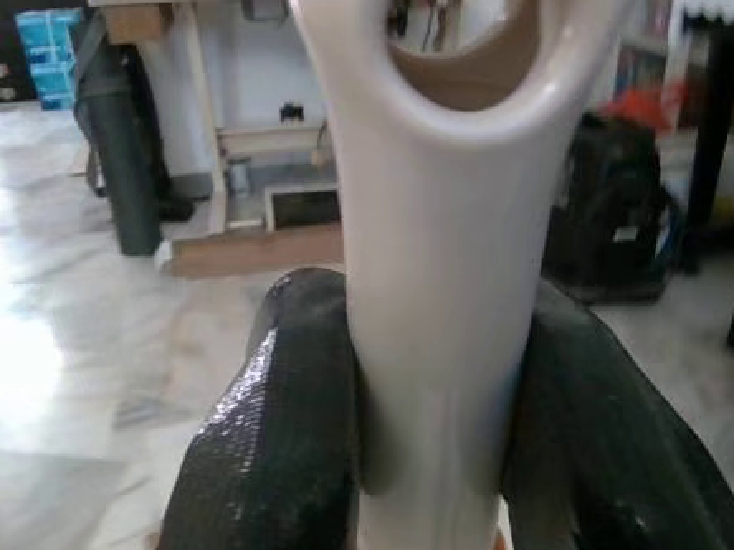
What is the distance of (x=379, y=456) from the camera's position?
77mm

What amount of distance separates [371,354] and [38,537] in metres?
1.190

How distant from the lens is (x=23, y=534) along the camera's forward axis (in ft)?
3.510

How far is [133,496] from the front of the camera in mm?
1131

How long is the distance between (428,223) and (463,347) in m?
0.015

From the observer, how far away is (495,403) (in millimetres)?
78

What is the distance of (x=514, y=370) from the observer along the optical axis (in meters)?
0.077

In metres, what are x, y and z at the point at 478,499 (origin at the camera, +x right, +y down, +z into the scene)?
(0.015, 0.030, 0.089)

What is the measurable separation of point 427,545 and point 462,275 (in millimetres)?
43

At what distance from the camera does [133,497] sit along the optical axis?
112.7cm

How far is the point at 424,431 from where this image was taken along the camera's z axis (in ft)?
0.247

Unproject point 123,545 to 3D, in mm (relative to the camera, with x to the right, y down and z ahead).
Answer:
(-376, 418, 1047)

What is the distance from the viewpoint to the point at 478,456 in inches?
3.25
